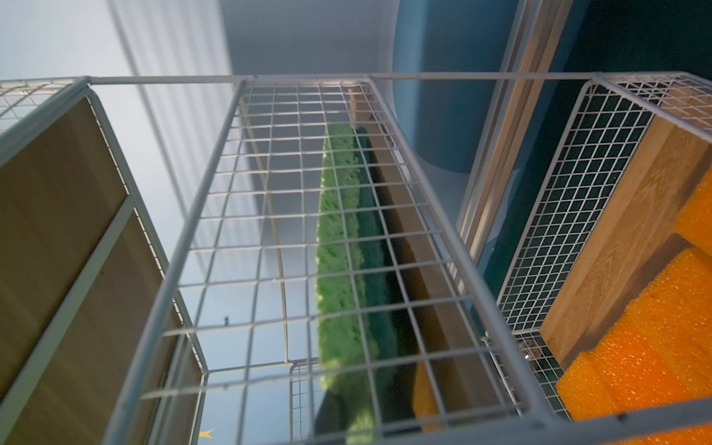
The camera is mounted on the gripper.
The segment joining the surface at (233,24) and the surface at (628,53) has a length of 344 mm.
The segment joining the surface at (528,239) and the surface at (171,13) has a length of 374 mm.
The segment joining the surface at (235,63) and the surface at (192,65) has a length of 37 mm.
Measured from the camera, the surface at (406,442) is 61 mm away.
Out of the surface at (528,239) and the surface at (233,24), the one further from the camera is the surface at (528,239).
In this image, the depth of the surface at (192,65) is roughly 298 mm.
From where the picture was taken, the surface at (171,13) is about 269 mm away.
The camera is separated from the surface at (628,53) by 283 mm.
